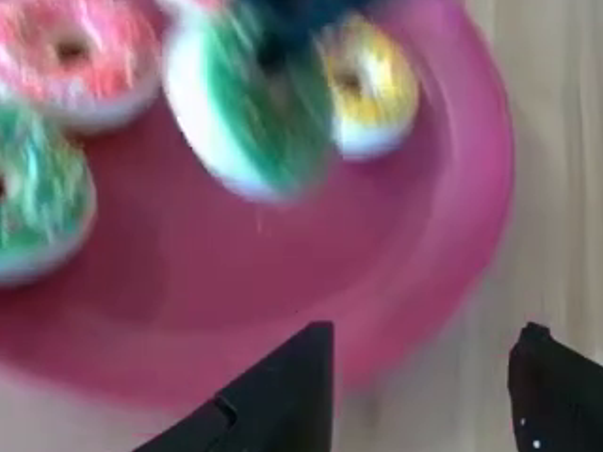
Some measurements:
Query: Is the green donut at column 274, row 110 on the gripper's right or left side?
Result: I'm going with left.
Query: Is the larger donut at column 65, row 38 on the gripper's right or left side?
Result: I'm going with left.
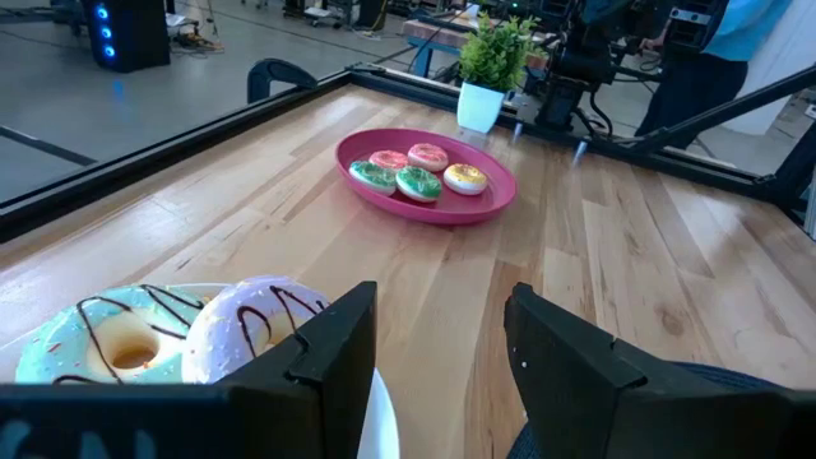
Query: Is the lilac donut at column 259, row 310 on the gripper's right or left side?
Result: I'm going with left.
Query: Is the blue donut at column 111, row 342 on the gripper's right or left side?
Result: I'm going with left.
